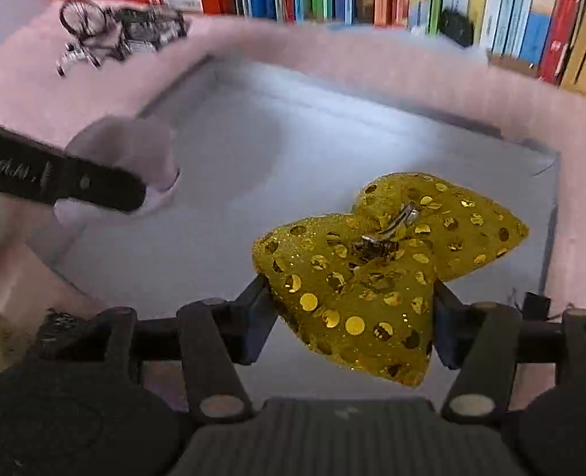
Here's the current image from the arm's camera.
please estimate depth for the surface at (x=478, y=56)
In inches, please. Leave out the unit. 14.9
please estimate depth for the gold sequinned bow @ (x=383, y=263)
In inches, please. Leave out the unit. 5.1
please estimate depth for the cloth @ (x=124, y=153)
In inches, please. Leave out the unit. 7.3
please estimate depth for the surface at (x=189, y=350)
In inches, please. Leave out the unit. 3.1
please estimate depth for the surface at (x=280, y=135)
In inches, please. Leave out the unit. 12.7
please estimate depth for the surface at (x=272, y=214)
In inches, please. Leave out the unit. 11.1
